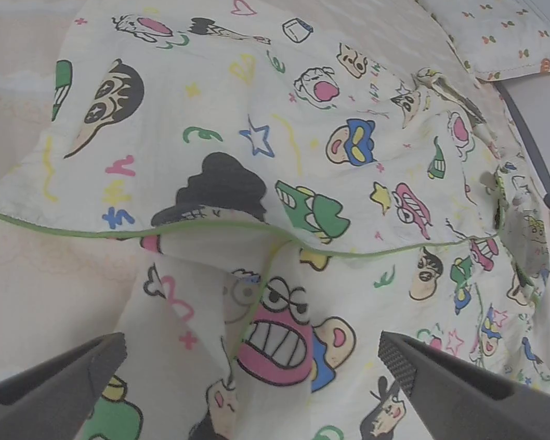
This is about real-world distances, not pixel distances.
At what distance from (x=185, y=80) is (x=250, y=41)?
73 mm

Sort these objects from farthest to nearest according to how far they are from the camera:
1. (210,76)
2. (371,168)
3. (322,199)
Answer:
(371,168), (322,199), (210,76)

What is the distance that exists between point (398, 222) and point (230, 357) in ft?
0.45

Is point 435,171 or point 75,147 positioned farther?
point 435,171

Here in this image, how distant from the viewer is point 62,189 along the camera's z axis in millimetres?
92

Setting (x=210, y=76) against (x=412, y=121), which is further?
(x=412, y=121)

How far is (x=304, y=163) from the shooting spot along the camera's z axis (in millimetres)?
162

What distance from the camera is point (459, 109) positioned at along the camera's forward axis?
11.25 inches

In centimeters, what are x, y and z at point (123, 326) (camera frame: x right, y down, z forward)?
(-6.0, 4.4, 9.6)

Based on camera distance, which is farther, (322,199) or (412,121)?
(412,121)

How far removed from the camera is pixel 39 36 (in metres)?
0.11

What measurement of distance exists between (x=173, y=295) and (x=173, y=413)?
0.05 m

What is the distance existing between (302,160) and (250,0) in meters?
0.16

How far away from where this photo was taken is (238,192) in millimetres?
117

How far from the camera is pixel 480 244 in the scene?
241 mm

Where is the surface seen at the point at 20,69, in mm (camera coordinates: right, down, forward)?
(-144, -85, 99)

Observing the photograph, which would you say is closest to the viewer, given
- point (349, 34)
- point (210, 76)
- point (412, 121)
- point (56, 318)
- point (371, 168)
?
point (56, 318)

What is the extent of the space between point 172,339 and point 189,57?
14.0cm

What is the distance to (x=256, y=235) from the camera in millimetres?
119

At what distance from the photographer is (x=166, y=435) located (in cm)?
8.7

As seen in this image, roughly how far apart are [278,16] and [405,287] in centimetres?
23.7

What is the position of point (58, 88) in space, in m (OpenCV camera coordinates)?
(-0.115, -0.070, 0.107)

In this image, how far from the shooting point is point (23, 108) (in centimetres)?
9.7
